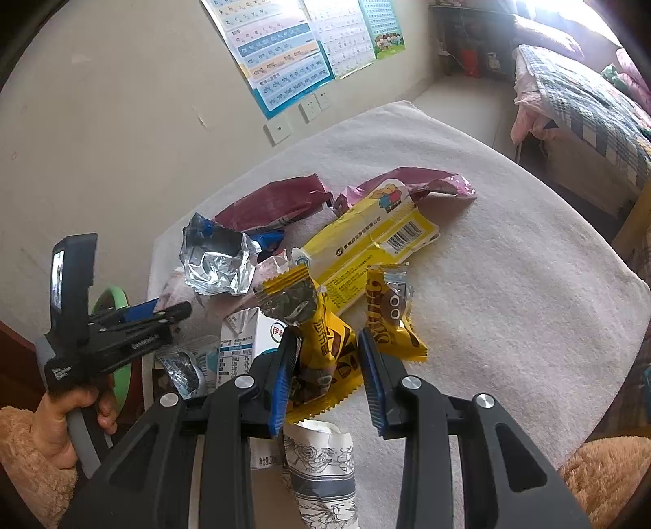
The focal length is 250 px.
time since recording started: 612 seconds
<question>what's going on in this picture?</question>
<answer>a pile of crumpled wrappers and packaging sits on a cloth-covered table, with black gripper jaws in front and a hand holding a similar black device on the left.</answer>
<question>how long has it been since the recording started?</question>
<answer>it's been 612 seconds since the recording started.</answer>
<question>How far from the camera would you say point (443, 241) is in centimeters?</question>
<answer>20.7 cm</answer>
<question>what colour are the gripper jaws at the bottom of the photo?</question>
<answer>they're mostly black, with a bit of blue at the tips.</answer>
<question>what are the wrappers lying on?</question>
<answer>a table with a pale grey cloth</answer>
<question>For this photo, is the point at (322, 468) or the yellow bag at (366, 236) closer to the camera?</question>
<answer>the point at (322, 468)</answer>
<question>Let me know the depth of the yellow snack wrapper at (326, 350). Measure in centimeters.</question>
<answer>10.3 cm</answer>
